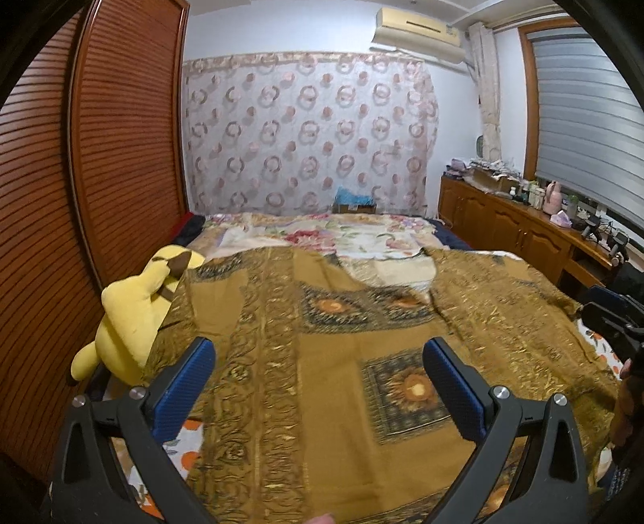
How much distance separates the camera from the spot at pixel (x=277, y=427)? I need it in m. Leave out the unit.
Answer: 0.174
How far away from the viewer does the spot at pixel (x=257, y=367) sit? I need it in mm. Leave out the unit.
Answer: 213
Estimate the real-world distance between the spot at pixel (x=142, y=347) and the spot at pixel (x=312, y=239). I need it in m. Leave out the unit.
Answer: 0.969
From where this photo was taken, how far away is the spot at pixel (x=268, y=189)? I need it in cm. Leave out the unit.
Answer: 206.8
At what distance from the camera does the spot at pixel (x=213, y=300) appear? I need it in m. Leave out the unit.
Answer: 0.276
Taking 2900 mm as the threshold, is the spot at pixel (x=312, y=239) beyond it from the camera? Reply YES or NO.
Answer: NO
